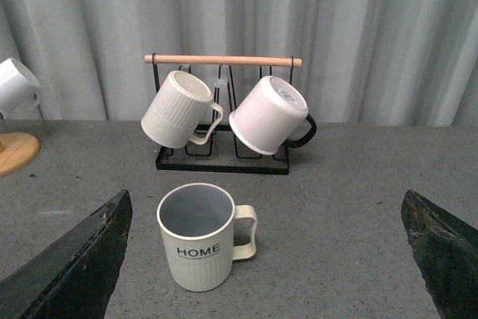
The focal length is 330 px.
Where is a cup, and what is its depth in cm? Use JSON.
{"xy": [202, 237], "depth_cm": 32.1}
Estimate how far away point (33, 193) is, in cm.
50.6
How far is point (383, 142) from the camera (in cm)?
63.5
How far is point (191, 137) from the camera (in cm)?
53.3
